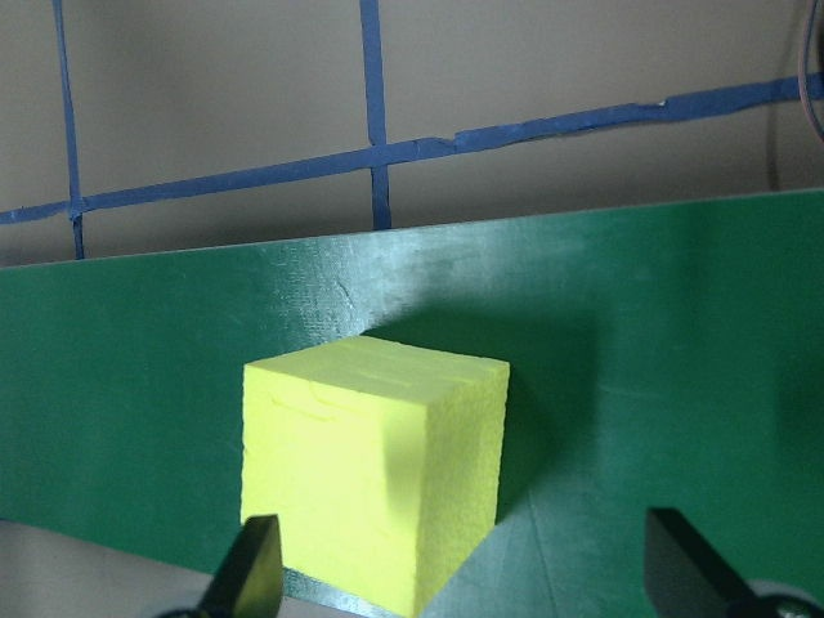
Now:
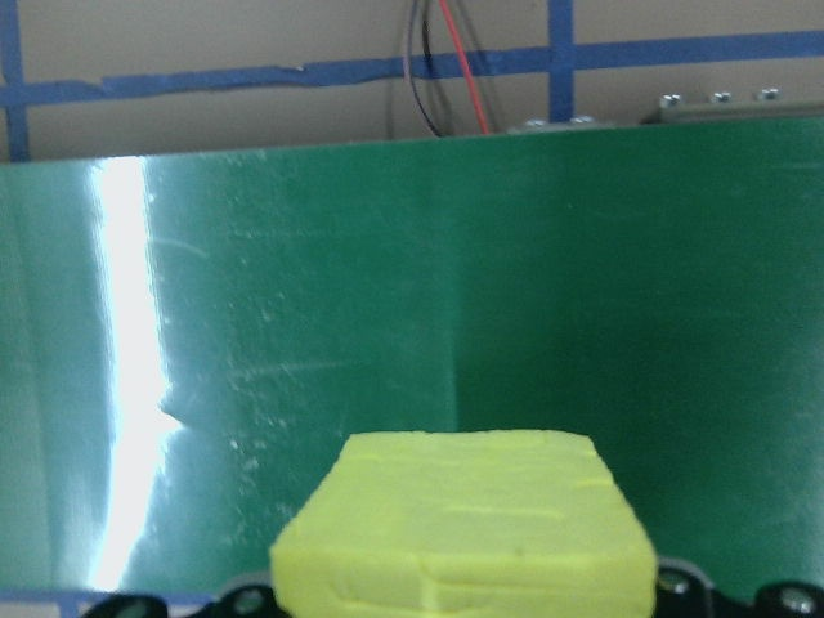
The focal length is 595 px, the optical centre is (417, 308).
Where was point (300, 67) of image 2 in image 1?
[662, 102]
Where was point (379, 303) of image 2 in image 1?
[798, 378]
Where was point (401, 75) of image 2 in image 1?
[792, 98]
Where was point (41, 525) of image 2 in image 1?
hidden
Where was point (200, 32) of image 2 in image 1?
[552, 79]
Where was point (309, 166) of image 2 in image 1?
[713, 221]
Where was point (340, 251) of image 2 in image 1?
[748, 317]
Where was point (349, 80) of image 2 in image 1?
[720, 111]
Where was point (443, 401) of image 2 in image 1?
out of view
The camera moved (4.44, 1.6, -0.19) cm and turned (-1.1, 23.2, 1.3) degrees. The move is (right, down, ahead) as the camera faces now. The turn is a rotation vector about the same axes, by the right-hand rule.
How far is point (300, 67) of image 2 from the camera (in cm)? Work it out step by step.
In image 1: (662, 102)
Lens distortion: small
Corrected for the turn = (662, 102) rotated by (1.1, -23.2, -1.3) degrees = (405, 102)
Shift in x = 405 - 300 = 105 px
Pixels from centre = 405 - 417 = -12 px
Depth = (focal length * move right - pixels from centre * move ahead) / shift = (595 * 4.44 - (-12) * (-0.19)) / 105 = (2641.8 - 2.28) / 105 = 2639.52 / 105 = 25.1 cm
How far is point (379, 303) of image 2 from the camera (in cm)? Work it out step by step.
In image 1: (798, 378)
Lens distortion: small
Corrected for the turn = (798, 378) rotated by (1.1, -23.2, -1.3) degrees = (517, 352)
Shift in x = 517 - 379 = 138 px
Pixels from centre = 517 - 417 = 100 px
Depth = (focal length * move right - pixels from centre * move ahead) / shift = (595 * 4.44 - 100 * (-0.19)) / 138 = (2641.8 - (-19)) / 138 = 2660.8 / 138 = 19.3 cm
